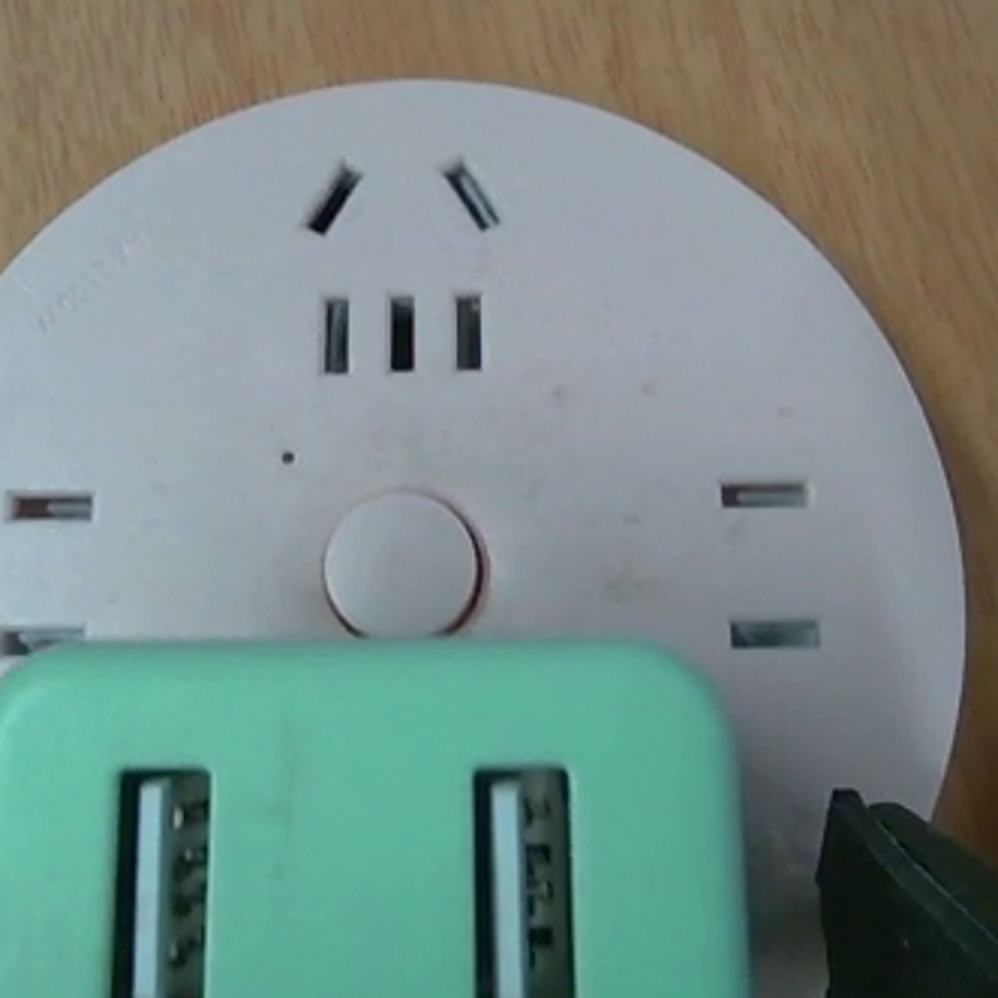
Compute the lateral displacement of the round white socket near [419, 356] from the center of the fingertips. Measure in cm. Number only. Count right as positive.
-0.2
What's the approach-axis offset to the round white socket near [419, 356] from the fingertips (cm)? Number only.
3.6
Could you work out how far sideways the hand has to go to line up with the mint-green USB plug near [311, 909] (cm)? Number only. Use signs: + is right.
-0.7
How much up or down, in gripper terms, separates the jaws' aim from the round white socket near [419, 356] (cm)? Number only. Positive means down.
-3.0
